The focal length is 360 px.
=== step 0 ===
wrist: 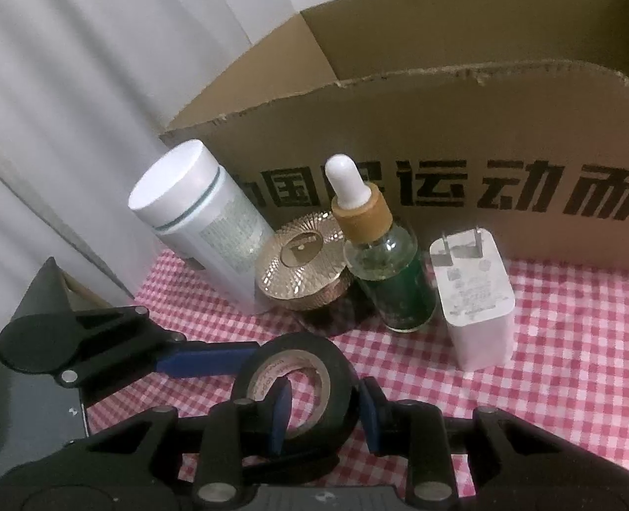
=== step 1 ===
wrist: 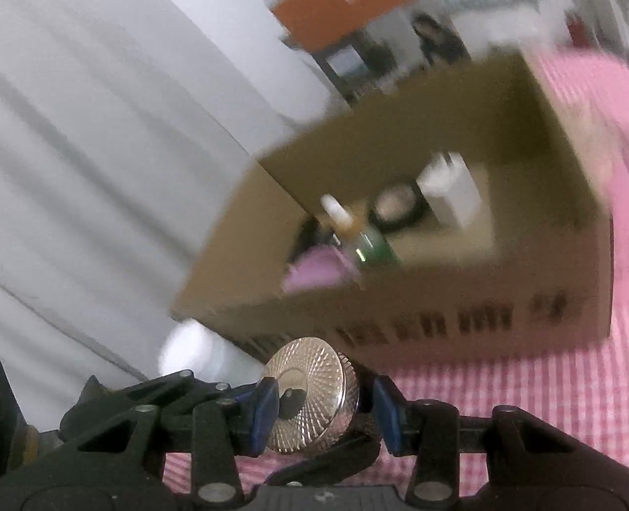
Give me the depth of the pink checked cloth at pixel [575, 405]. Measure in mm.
161 mm
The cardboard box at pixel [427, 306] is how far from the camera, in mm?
182 mm
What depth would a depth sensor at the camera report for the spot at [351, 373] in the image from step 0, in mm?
146 mm
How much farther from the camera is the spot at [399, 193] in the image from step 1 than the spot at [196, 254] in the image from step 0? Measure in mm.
177 mm
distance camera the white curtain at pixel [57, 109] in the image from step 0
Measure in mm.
817 mm
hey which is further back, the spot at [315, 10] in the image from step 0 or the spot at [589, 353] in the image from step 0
The spot at [315, 10] in the image from step 0
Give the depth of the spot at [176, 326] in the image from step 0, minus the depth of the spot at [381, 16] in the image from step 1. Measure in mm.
-635 mm
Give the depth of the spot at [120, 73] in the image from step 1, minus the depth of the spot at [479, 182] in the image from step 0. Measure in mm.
992 mm
